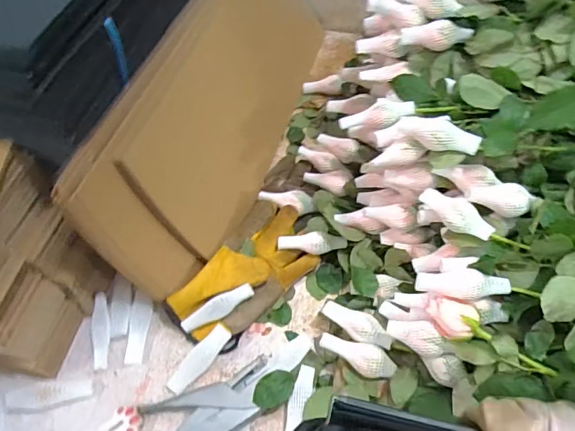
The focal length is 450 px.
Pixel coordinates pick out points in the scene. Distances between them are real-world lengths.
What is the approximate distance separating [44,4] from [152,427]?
0.516 m

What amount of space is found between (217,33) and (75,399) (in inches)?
19.36

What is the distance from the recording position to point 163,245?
1.725 ft

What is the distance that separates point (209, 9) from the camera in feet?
1.969

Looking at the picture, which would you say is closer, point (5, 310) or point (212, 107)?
point (5, 310)

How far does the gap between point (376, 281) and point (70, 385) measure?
385 millimetres

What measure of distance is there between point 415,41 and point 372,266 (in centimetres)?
28.3

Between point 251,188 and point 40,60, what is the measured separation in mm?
370

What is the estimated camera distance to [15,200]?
0.453m

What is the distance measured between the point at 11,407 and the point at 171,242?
25.8 centimetres

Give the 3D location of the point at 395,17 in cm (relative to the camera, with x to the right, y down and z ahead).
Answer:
(13.1, -24.1, 53.9)

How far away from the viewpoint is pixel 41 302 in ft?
1.694

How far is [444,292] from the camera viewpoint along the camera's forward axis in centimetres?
43.8

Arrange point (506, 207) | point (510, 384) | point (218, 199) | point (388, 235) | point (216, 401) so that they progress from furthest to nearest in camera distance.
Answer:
point (218, 199)
point (388, 235)
point (216, 401)
point (506, 207)
point (510, 384)

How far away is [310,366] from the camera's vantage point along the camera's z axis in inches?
20.41

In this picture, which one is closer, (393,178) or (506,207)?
(506,207)

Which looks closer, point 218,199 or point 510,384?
point 510,384

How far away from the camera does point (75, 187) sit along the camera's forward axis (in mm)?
413

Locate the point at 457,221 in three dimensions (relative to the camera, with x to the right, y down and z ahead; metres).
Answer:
(0.176, 0.006, 0.455)

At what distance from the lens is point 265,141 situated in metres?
0.721

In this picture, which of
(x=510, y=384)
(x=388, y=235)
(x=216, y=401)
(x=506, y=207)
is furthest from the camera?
(x=388, y=235)

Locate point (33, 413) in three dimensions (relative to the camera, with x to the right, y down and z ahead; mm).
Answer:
(-289, 225, 517)

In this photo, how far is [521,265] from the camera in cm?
44.8
